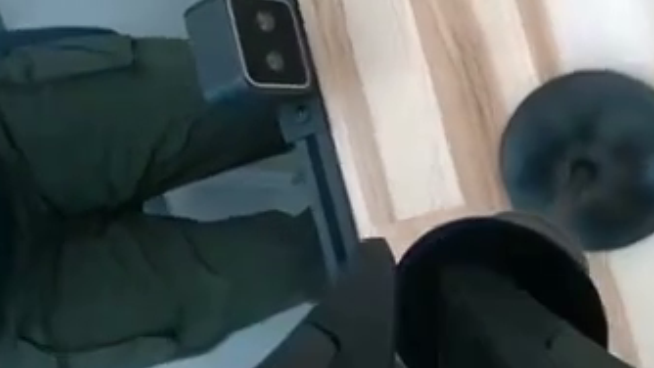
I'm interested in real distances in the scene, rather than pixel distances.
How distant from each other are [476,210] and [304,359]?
7.56 inches

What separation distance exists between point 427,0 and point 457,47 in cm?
2.2

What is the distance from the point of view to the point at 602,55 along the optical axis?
8.58 inches

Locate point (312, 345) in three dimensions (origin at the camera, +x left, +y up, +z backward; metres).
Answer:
(0.001, -0.017, -0.069)

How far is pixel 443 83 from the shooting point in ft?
0.814

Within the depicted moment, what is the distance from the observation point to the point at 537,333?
70 millimetres

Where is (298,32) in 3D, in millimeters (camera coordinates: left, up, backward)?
(12, 64, -270)

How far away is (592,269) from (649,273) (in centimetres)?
1.9

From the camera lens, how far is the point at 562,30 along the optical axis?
0.223 meters

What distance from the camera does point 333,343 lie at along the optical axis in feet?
0.227

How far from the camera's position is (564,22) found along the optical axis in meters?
0.222

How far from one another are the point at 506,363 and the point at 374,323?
15 millimetres

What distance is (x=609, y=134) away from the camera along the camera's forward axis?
0.211m

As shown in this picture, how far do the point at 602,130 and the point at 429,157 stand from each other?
68mm

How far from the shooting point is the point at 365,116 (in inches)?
10.50

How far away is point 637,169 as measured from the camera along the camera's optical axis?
210mm

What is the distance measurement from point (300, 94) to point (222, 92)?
36 millimetres

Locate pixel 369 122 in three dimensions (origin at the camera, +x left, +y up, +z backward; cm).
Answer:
(-1.8, 2.6, -26.6)
